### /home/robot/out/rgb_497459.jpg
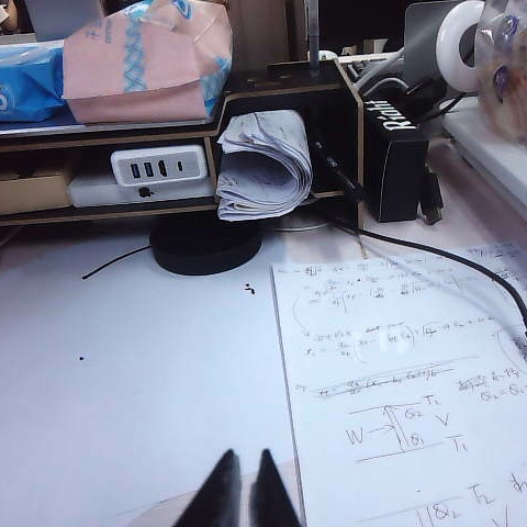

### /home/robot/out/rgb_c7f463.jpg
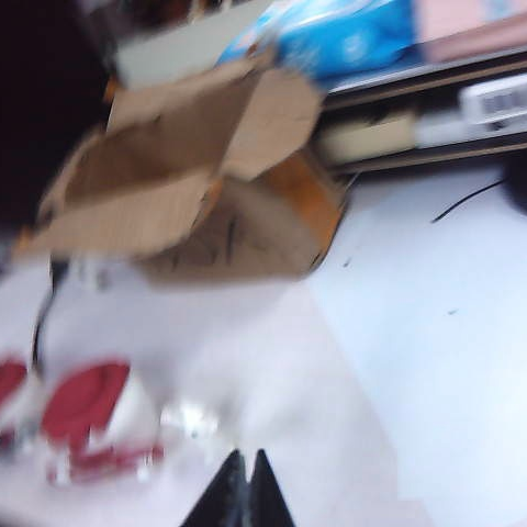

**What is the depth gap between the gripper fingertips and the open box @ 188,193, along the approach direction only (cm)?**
25.5 centimetres

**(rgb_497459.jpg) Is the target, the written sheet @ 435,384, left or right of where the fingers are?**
right

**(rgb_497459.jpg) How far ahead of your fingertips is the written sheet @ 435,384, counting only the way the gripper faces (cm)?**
15.9 centimetres

